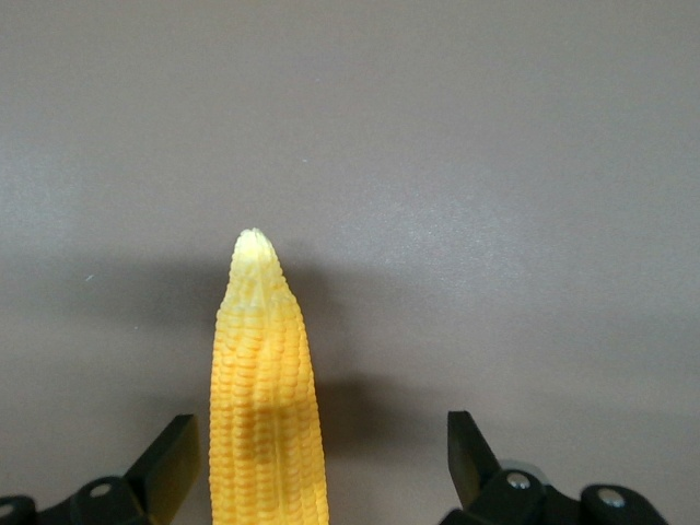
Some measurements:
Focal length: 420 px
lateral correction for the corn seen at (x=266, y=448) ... Left
